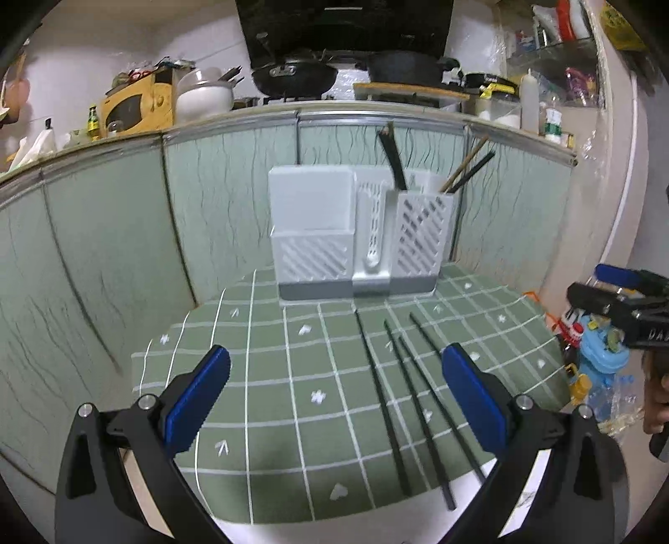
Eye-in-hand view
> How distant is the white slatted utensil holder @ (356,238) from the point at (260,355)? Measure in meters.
around 0.185 m
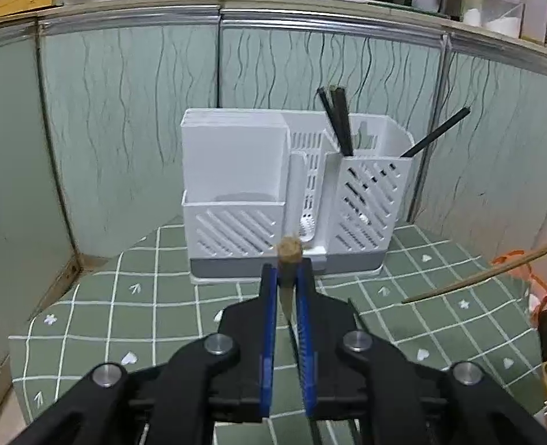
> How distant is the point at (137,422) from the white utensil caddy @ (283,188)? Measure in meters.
around 0.297 m
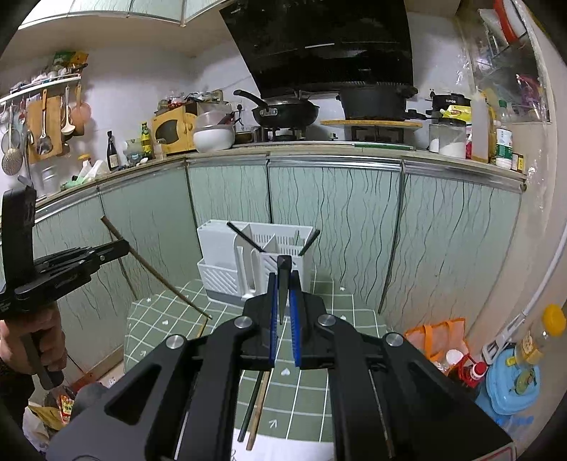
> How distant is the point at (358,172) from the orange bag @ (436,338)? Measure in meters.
around 0.590 m
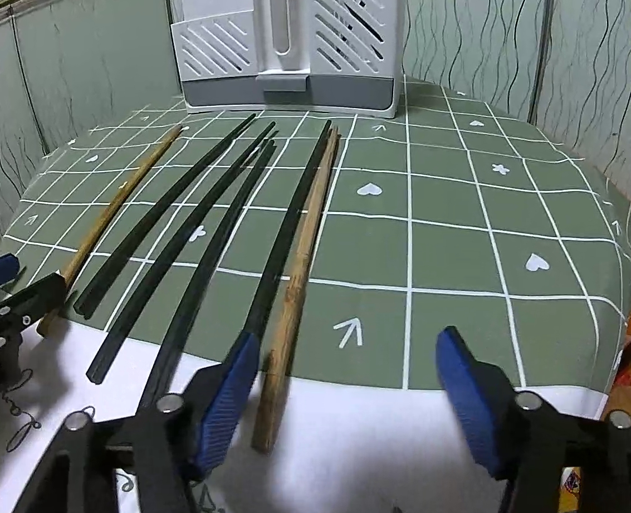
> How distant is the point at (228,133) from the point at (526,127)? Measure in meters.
around 0.295 m
